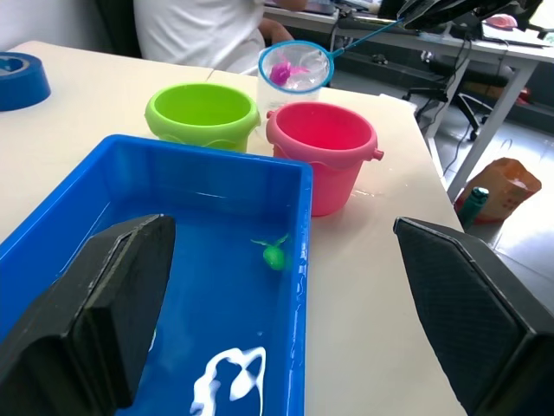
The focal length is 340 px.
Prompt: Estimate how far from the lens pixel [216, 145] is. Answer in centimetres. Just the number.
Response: 32.8

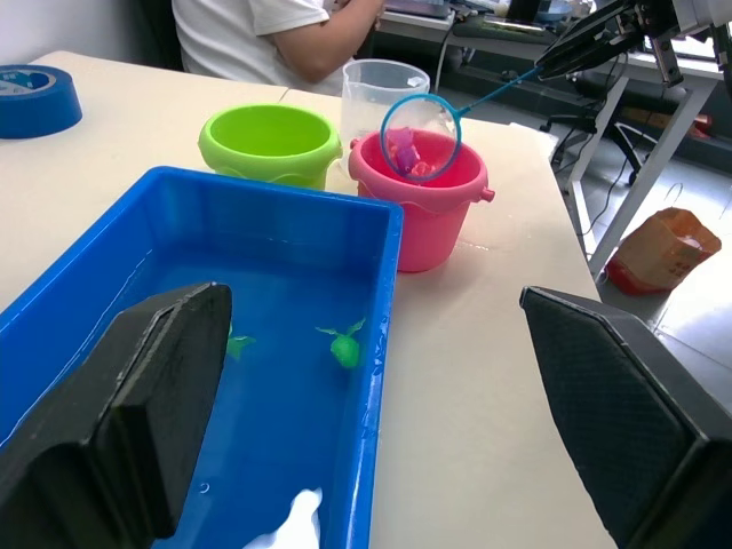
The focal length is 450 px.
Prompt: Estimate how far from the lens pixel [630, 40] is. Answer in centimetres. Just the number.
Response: 33.4

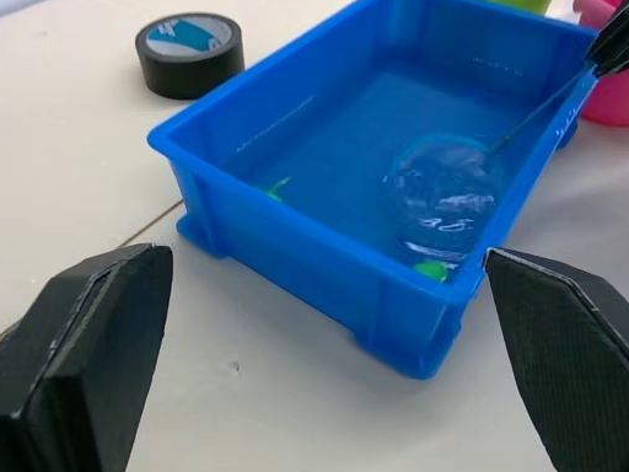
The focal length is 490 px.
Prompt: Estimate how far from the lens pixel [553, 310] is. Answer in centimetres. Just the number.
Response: 7.4

